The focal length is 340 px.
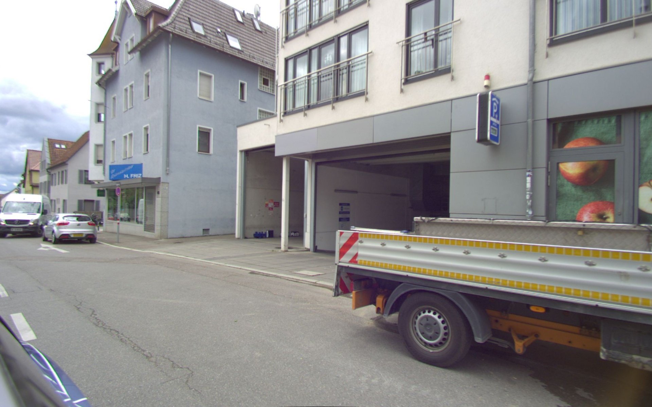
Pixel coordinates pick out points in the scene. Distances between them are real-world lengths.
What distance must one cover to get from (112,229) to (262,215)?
1257 centimetres

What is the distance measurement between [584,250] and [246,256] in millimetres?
10305

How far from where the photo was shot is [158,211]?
58.7 ft

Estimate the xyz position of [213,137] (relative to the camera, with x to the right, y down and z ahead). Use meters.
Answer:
(-6.34, -3.74, 19.97)

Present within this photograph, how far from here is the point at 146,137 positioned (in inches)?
788

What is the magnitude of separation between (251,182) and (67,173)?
30.1 metres

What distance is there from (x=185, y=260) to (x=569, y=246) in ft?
34.7

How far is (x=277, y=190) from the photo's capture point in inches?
766

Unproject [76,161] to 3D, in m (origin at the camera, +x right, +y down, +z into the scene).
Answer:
(-26.07, -4.21, 36.10)

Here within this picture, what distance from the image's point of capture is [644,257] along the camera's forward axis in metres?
2.34

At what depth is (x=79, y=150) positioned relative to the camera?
36459 mm

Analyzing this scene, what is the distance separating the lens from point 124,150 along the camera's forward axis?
22585mm

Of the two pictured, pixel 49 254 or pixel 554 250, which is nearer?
pixel 554 250

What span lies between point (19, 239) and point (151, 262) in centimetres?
1447

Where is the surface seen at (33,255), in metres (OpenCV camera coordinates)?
(-10.02, 1.80, 11.79)

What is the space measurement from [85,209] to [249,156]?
2893cm

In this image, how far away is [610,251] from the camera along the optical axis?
2445 millimetres

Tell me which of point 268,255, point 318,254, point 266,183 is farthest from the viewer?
point 266,183

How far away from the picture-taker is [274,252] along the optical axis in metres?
12.7

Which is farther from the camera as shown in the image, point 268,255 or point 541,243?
point 268,255

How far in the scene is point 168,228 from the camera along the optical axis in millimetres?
18084

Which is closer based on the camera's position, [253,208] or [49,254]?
[49,254]

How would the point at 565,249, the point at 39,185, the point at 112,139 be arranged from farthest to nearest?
the point at 39,185 > the point at 112,139 > the point at 565,249
